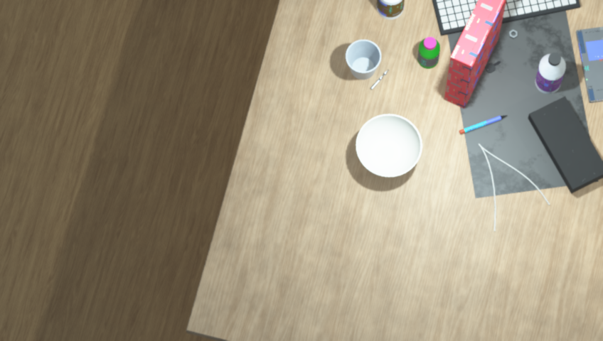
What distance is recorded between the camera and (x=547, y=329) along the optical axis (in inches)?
191.07

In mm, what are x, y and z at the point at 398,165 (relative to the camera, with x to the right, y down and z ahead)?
(237, -11, 4976)

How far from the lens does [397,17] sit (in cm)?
510.0

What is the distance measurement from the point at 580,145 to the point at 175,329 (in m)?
1.26

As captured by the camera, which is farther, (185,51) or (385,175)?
(185,51)

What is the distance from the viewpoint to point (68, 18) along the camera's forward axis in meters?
5.79

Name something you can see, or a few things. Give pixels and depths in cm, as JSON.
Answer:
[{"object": "bottle", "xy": [550, 73], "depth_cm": 491.4}]

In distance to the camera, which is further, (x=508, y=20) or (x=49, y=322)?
(x=49, y=322)

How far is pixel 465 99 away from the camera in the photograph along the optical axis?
4.96 m

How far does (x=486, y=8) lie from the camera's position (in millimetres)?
4781

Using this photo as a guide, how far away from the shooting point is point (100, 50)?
18.899ft

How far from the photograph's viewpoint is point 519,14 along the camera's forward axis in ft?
16.67

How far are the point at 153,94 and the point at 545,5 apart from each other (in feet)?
4.00

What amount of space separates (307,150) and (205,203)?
69.4 cm

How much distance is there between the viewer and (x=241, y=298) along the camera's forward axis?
16.038 ft

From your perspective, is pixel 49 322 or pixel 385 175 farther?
pixel 49 322

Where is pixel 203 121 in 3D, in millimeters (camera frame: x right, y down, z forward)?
(-273, -136, 5691)

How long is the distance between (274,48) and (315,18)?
0.427ft
